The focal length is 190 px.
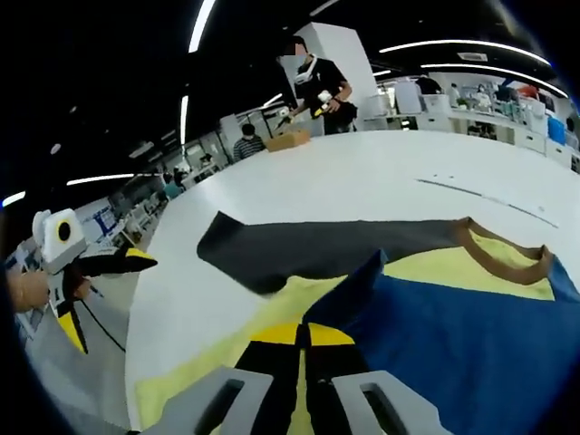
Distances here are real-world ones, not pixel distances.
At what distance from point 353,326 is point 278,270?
11.4 cm

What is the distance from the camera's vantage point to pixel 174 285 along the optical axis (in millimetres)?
259

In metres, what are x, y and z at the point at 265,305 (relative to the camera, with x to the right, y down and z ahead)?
(-0.032, 0.066, 0.166)

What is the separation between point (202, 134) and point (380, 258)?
6.07 meters

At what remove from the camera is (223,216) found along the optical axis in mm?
330

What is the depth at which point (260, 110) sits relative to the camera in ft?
16.13

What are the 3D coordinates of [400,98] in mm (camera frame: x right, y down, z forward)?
(1130, -1531, 1541)

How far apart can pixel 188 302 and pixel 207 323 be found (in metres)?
0.06

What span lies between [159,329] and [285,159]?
2.545 feet

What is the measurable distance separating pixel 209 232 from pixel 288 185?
9.33 inches

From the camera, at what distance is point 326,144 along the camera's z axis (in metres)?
0.86

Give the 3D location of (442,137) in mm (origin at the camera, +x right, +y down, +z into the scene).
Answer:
(542, -368, 509)

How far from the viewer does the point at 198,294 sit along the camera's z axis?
223 mm

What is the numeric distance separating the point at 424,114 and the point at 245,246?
2.22 meters

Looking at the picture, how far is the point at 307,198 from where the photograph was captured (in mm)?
364

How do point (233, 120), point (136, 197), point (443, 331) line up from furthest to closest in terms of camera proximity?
1. point (233, 120)
2. point (136, 197)
3. point (443, 331)

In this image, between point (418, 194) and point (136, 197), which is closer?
point (418, 194)

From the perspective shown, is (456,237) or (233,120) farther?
(233,120)

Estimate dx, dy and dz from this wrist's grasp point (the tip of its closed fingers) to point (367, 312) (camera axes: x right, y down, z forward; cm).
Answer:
(3.9, 0.3, 0.2)

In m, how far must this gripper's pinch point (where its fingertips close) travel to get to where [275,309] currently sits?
0.04

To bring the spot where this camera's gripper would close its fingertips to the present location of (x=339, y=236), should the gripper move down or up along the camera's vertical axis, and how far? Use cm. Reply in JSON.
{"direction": "up", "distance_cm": 5.2}

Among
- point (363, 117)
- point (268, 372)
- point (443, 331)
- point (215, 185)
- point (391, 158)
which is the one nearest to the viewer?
point (268, 372)

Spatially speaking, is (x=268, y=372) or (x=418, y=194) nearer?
(x=268, y=372)

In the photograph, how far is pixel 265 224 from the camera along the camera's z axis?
329 mm

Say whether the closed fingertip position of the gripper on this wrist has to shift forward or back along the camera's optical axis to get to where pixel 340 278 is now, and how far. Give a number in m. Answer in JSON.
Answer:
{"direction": "forward", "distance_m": 0.043}

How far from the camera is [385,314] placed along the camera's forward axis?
125 millimetres

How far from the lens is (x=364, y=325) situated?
0.405 ft
